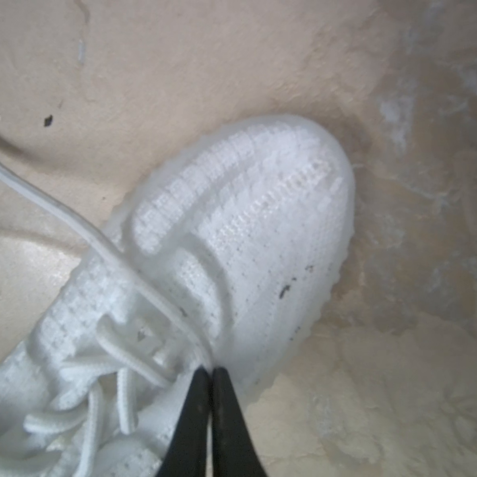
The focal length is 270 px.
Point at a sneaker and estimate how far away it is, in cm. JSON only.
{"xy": [231, 229], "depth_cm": 9.7}
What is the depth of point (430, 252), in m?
0.120
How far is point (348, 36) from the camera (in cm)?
11.2
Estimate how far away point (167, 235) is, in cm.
8.9
